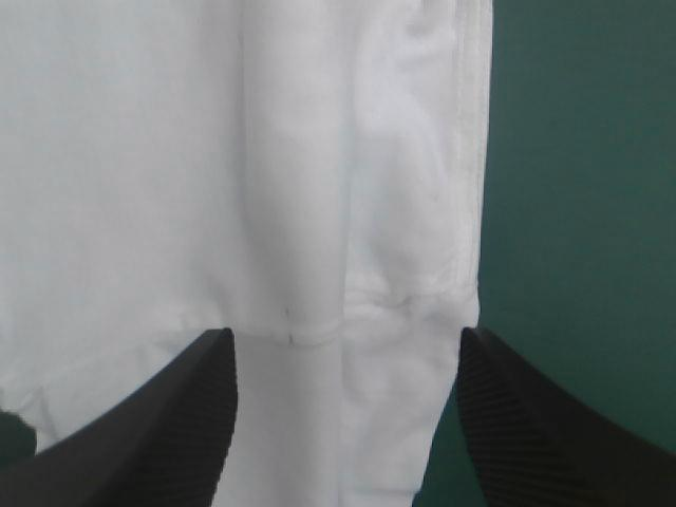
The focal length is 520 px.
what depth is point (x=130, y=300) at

19.6cm

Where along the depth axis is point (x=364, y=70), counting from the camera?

17.1cm

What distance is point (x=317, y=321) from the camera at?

18.3cm

